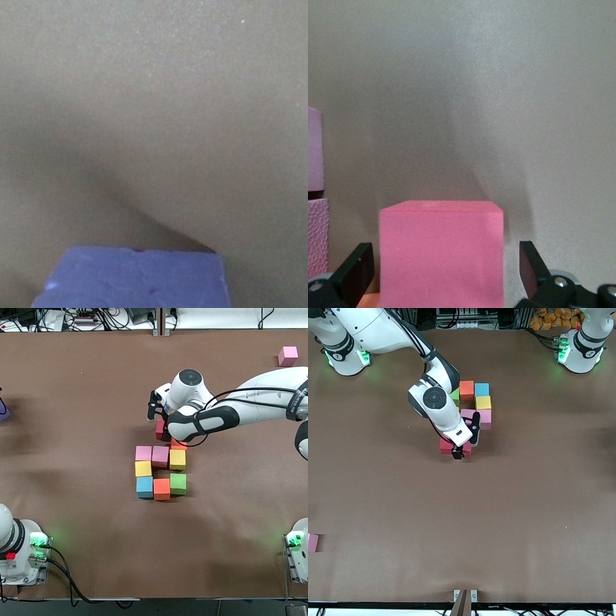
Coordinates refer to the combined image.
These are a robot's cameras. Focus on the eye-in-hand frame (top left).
the spot at (0, 184) range from camera (inches):
8.0
the spot at (92, 44) camera range (inches):
7.7
the spot at (301, 83) depth estimate (inches):
7.7
distance between the spot at (301, 83) and the spot at (71, 263) (inches):
4.3
camera depth of the spot at (146, 240) (inches):
8.1
the spot at (252, 264) camera distance (inches):
8.1
distance from camera to the spot at (138, 200) (inches):
8.0
